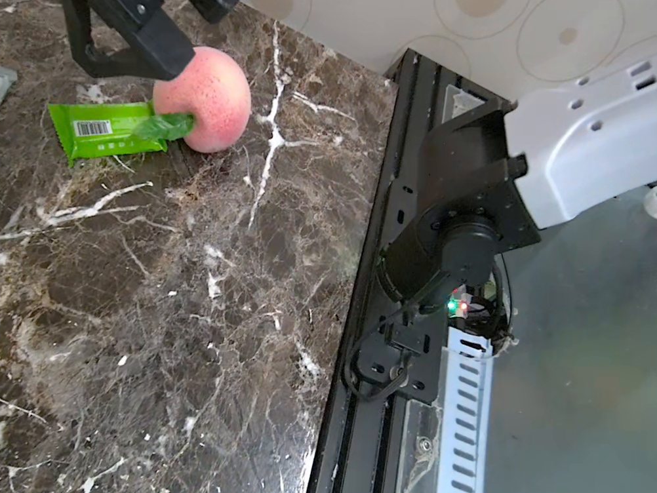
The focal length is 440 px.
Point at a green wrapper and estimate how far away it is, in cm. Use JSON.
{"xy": [92, 128], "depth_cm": 34.7}
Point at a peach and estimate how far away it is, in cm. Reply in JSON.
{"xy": [206, 92], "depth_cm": 33.3}
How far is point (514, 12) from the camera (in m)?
0.50
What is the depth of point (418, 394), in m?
0.34
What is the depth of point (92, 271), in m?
0.32
